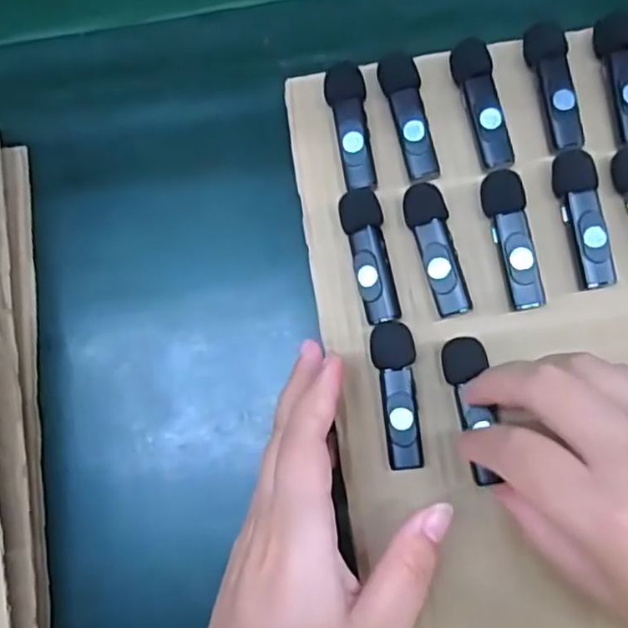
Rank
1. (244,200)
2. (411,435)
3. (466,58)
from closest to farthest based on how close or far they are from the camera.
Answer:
(411,435)
(466,58)
(244,200)

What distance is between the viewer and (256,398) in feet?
1.070

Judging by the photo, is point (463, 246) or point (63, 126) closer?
point (463, 246)

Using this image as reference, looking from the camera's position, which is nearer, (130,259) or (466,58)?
(466,58)

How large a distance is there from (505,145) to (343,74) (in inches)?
3.38

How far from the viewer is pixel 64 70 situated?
365mm

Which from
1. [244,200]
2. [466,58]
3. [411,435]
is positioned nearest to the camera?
[411,435]

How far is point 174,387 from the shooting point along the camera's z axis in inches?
13.05

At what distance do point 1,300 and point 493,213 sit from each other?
246mm

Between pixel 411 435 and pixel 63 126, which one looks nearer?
pixel 411 435

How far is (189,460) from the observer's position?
1.059ft

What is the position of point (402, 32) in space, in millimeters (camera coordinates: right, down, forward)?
(49, -156, 349)

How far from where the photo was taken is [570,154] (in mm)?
298

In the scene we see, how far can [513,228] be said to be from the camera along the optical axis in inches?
11.55

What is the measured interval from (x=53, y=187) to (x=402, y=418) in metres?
0.224

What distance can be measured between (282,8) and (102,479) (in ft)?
0.898

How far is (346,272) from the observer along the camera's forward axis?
308 mm

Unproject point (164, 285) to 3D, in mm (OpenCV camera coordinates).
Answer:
(-81, -16, 342)

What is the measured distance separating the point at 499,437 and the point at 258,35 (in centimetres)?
25.4

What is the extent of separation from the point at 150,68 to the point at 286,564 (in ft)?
0.909

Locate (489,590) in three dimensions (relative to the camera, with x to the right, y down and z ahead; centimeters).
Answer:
(7.8, 12.3, 28.3)

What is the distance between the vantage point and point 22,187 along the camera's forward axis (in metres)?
0.346

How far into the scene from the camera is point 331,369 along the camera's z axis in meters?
0.263
